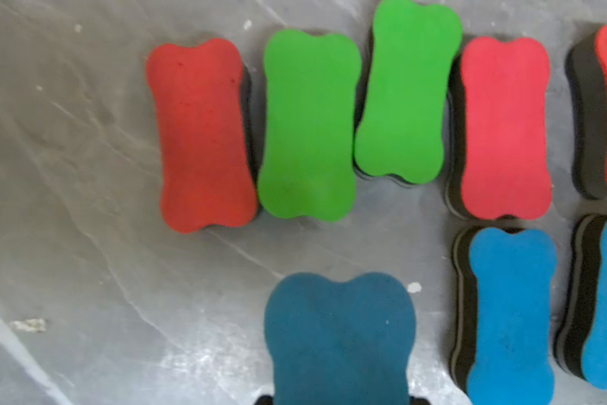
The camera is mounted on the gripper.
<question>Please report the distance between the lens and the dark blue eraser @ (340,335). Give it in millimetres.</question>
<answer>94 millimetres.</answer>
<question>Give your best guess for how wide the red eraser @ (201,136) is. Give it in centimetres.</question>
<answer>3.3 centimetres.</answer>
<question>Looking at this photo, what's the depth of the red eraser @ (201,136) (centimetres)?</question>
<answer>14.5 centimetres.</answer>
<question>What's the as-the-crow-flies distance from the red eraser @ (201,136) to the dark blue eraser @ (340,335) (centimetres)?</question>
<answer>9.5 centimetres.</answer>
